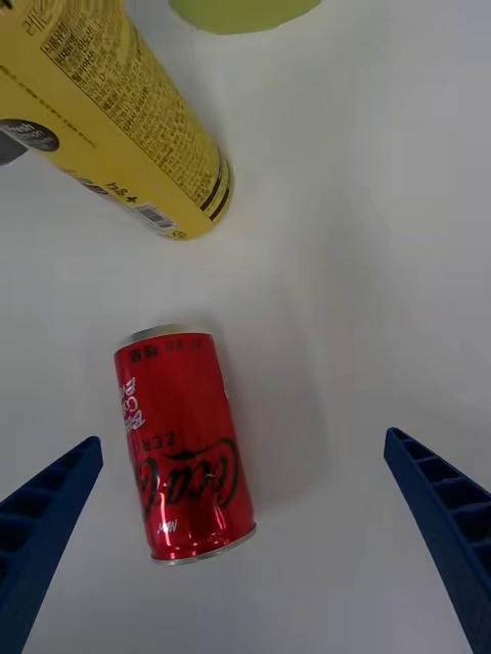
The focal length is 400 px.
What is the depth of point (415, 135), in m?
0.212
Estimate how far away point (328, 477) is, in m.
0.204
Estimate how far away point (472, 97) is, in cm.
20.6
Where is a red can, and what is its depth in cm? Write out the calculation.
Pixel: (183, 446)
Endpoints: (158, 327), (207, 557)
Span in the image = sqrt((207 - 158)^2 + (557 - 327)^2) = 235 px
True span ≈ 10.4 cm
Distance from the camera = focal length * true span / span in the image = 400 * 10.4 / 235 = 17.7 cm
